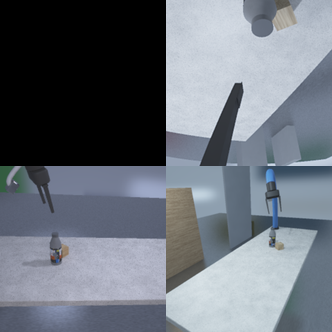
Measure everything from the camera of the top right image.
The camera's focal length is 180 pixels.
Input: Given the surface at (x=300, y=85) and the surface at (x=294, y=19), return the one closer to the camera. Return JSON.
Output: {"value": "surface at (x=294, y=19)"}
Input: State how much farther from the camera the cube at (x=283, y=14) is than the bottle at (x=259, y=5). I need it in cm. Return JSON.
Output: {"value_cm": 9.4}
Input: What's the straight distance from the cube at (x=283, y=14) over to the bottle at (x=259, y=5)? I need it in cm. Return JSON.
Output: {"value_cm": 11.2}
Input: camera distance: the surface at (x=252, y=162) less than the surface at (x=317, y=17)? Return JSON.
Output: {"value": false}
